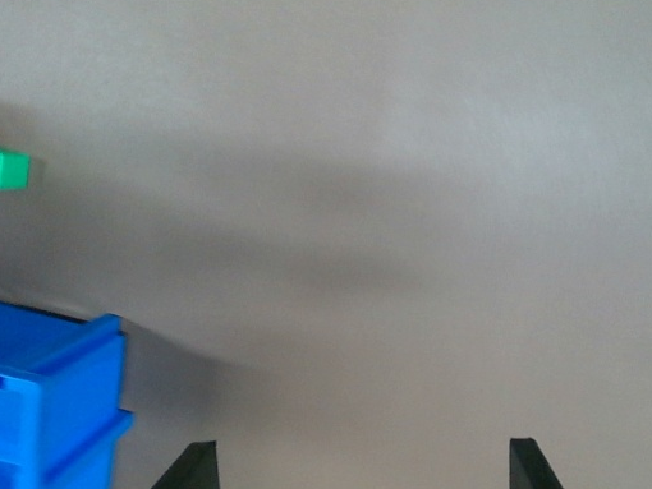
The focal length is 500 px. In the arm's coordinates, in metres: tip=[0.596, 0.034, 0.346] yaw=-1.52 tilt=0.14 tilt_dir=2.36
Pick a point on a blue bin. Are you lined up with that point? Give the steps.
Blue bin: at (54, 419)
Spot straight below the gripper: (419, 255)
Offset right in the image ≈ -0.330 m
Offset up in the image ≈ -0.133 m
Image right, in the arm's axes = (cos(yaw), sin(yaw)) = (cos(-1.52), sin(-1.52)) = (0.051, -0.999)
Image up, in the arm's axes = (-sin(yaw), cos(yaw)) = (0.999, 0.051)
Move = offset right * image right + offset up * image up = -0.330 * (0.051, -0.999) + (-0.133) * (0.999, 0.051) = (-0.150, 0.323) m
Goal = tip + move = (0.596, 0.034) + (-0.150, 0.323) = (0.446, 0.357) m
Length of the move = sqrt((-0.150)^2 + 0.323^2) = 0.356 m
Lined up (within 0.02 m)? 0.356 >= 0.02, so no
